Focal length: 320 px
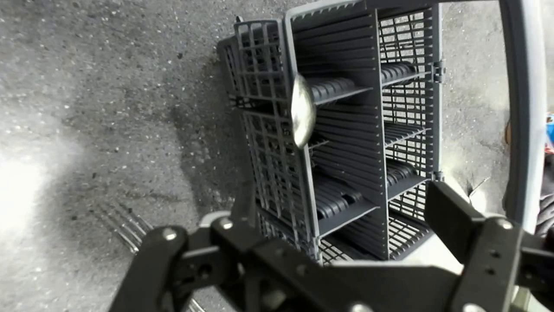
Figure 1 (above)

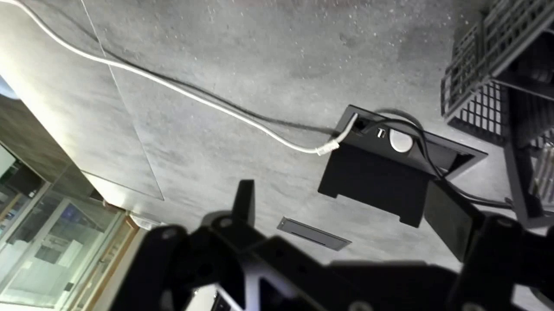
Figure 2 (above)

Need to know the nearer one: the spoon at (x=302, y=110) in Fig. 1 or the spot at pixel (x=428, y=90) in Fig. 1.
spoon at (x=302, y=110) in Fig. 1

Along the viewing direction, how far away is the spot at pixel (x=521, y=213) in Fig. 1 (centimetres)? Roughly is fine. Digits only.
16

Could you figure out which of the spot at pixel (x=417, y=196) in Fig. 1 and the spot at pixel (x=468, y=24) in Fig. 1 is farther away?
spot at pixel (x=468, y=24) in Fig. 1

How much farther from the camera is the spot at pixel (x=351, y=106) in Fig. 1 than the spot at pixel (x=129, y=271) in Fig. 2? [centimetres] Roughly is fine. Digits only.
17

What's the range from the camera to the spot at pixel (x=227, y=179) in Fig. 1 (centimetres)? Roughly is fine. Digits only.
32

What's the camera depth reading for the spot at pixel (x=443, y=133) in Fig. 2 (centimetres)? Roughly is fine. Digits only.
48

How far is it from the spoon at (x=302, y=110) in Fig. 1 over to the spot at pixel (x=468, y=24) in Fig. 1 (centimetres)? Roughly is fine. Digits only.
46

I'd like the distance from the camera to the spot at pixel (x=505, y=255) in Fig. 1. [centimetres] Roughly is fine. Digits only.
9

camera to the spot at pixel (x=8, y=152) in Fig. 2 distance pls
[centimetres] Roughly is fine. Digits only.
422

